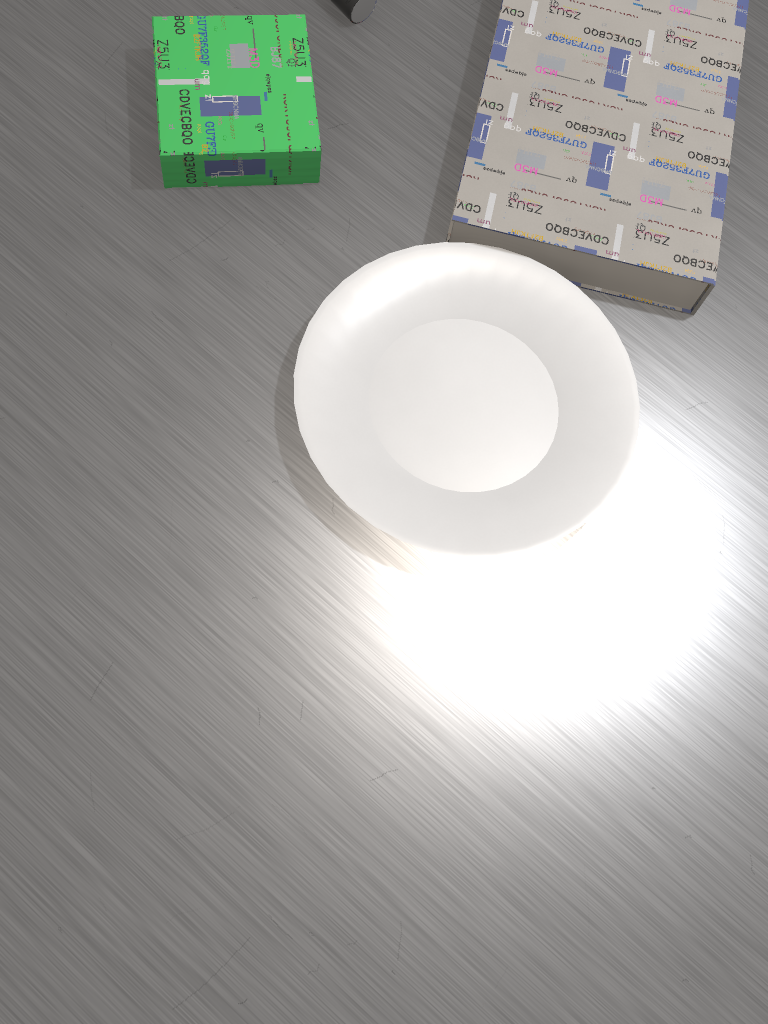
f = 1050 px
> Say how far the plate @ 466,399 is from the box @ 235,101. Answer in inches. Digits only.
7.2
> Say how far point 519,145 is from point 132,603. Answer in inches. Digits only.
11.2
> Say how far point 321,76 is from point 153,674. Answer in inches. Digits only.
12.6
